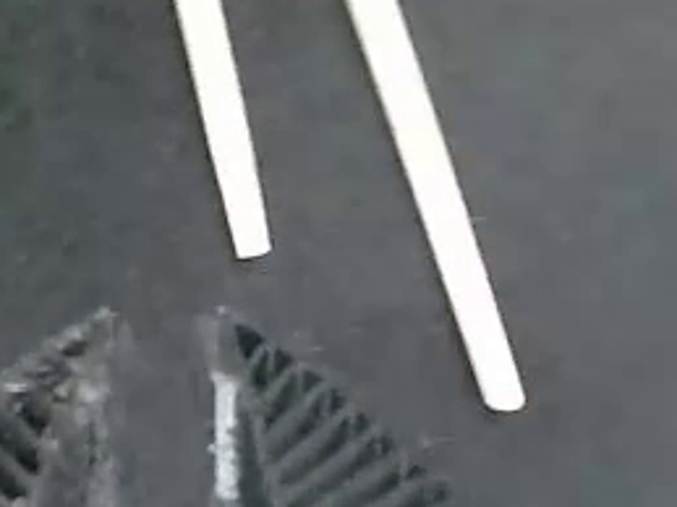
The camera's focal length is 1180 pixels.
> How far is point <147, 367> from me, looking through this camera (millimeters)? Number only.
238
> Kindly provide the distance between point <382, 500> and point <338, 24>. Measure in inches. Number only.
6.2
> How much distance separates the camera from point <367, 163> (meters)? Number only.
0.251
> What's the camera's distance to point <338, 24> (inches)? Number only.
9.7
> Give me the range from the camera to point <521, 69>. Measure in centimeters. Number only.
26.1
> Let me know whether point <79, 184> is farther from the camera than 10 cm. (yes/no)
yes
